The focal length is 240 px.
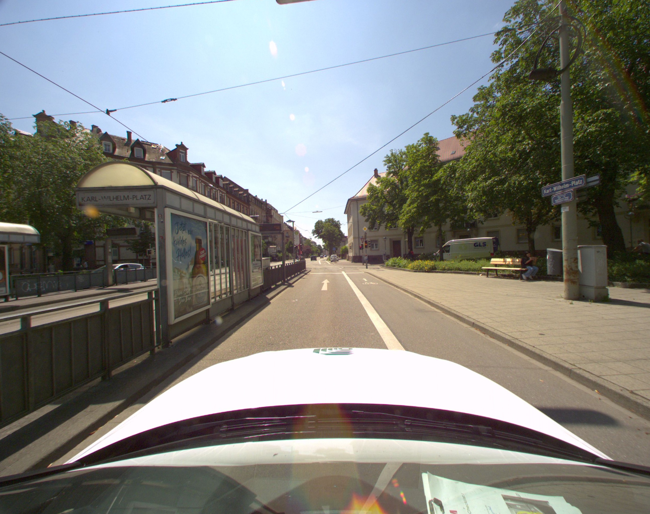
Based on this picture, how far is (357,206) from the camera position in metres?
39.7

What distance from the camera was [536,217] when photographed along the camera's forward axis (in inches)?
883

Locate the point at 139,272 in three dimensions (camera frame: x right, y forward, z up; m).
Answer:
(-12.26, 15.66, -1.06)

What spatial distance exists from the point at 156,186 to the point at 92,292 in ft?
40.5

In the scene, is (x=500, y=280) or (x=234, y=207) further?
(x=234, y=207)

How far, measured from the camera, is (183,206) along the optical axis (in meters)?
4.44

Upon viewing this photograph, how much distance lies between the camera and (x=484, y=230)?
30201 mm

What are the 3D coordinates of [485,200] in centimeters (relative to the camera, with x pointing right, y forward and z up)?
(693, 1083, 244)

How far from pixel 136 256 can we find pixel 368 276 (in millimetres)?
35083

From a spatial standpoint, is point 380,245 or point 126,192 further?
point 380,245

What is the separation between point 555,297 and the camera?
669 cm

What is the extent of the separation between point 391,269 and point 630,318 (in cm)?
1702

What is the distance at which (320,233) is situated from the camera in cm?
7536

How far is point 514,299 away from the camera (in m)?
6.76

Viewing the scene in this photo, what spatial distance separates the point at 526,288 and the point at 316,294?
7.23 metres

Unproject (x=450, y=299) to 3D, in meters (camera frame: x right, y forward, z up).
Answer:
(3.66, 7.36, -1.30)

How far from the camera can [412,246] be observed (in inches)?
1416

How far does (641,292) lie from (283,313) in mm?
9447

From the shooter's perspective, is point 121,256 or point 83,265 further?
point 121,256

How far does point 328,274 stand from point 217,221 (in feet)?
46.1

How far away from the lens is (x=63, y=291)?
11.2 meters

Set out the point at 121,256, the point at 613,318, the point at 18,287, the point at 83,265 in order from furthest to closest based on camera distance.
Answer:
the point at 121,256 > the point at 83,265 > the point at 18,287 > the point at 613,318

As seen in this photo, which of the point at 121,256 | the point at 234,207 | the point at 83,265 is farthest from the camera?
the point at 234,207
